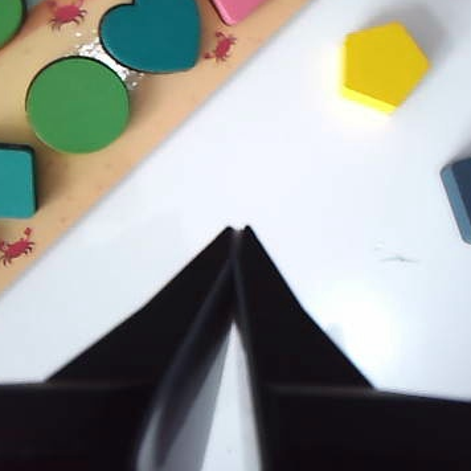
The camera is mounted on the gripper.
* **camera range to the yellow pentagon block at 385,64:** 10 inches
